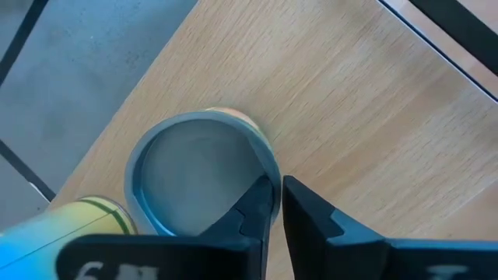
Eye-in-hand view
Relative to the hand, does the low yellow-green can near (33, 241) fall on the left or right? Left, no doubt.
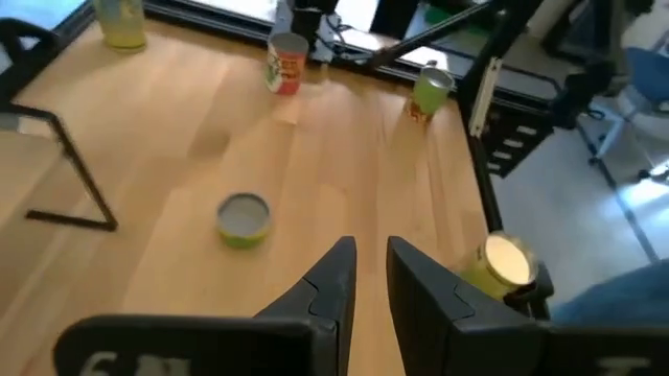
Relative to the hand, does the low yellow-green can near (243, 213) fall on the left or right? Left, no doubt.
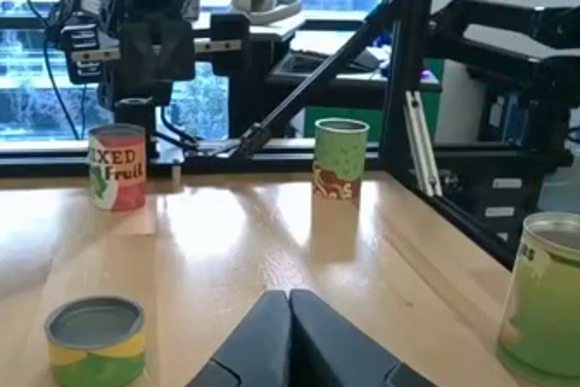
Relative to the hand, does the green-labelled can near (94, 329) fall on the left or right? Left, no doubt.
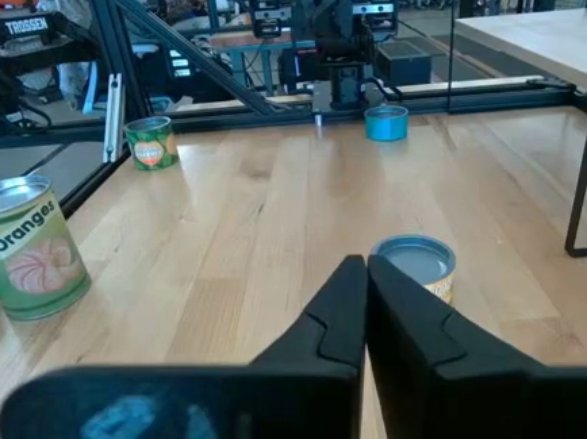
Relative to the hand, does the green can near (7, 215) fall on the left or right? Left, no doubt.
